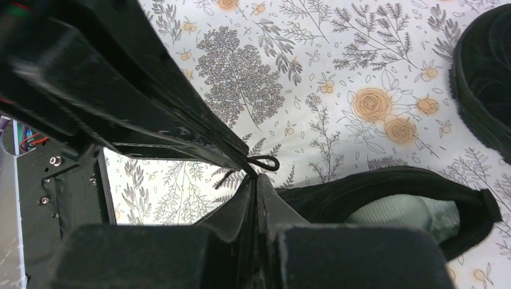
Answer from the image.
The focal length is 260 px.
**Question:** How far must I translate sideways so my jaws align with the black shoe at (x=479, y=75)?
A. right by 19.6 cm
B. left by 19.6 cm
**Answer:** A

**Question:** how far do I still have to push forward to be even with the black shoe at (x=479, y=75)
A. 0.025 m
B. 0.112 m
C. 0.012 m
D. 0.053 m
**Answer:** B

